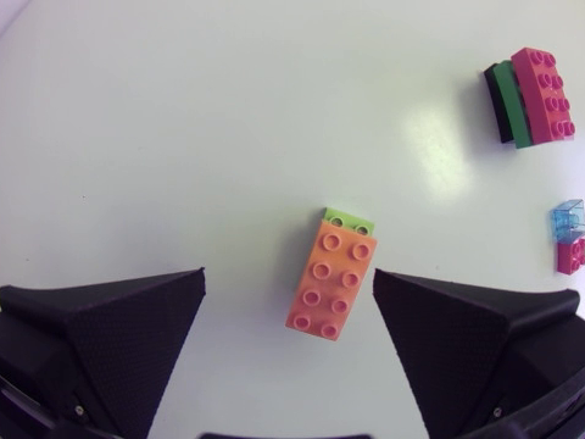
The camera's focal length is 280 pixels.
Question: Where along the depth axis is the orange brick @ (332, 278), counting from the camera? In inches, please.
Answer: 5.6 inches

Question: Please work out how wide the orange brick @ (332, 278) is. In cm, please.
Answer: 3.0 centimetres

